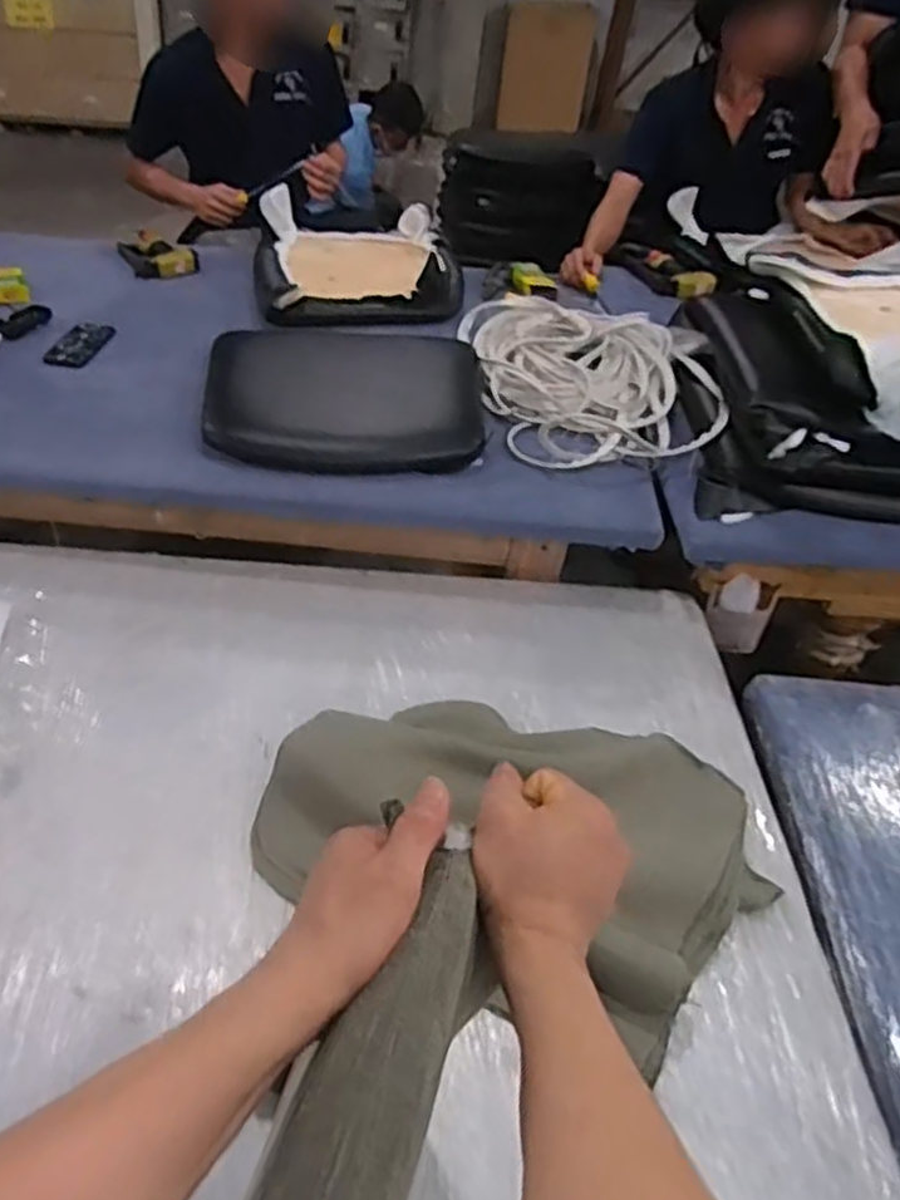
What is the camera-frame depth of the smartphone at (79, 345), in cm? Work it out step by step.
Opposite edges: (43, 360), (115, 330)
Physical size parallel to the image plane: about 14.9 cm
Apparent size = sqrt((115 - 43)^2 + (360 - 330)^2) = 78 px
Focal length: about 850 px
Depth = focal length * physical size / apparent size = 850 * 14.9 / 78 = 162.4 cm
